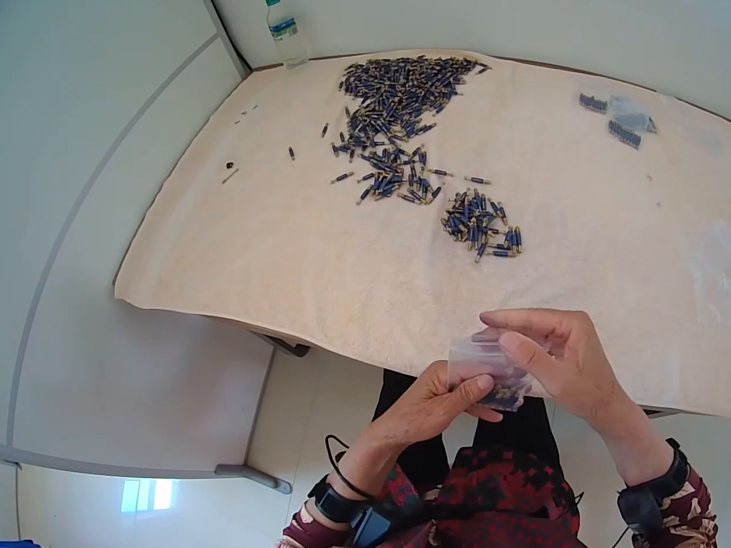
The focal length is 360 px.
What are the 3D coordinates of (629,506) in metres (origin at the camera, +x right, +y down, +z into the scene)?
(0.212, 0.196, 0.190)

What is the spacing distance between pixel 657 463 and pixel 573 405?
123 mm

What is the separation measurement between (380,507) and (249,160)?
0.627 meters

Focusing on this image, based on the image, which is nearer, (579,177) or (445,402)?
(445,402)

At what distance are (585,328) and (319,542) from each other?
345 millimetres

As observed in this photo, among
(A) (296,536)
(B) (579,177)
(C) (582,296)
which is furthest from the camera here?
(B) (579,177)

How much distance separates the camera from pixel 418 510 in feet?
1.274

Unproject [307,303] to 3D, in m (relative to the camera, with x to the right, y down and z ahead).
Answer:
(-0.077, 0.038, 0.475)

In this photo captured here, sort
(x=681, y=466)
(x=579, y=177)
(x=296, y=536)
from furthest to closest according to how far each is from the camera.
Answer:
(x=579, y=177)
(x=296, y=536)
(x=681, y=466)

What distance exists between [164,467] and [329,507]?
86.8 centimetres

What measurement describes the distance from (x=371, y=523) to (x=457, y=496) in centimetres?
16.4

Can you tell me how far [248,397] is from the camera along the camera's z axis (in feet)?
3.730

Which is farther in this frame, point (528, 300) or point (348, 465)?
point (528, 300)

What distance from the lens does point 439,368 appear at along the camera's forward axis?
306 mm

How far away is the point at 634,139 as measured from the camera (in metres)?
0.473

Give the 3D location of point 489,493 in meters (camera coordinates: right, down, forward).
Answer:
(0.154, 0.296, 0.394)

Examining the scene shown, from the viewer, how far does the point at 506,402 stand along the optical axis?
31.5 cm

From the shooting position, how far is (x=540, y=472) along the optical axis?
44.3 cm

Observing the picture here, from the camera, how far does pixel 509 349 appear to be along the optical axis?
0.232 meters

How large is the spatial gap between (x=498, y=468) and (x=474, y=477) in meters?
0.049

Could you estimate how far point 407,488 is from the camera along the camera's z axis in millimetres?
460

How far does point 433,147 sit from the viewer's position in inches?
21.80

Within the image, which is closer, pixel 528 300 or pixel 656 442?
pixel 656 442
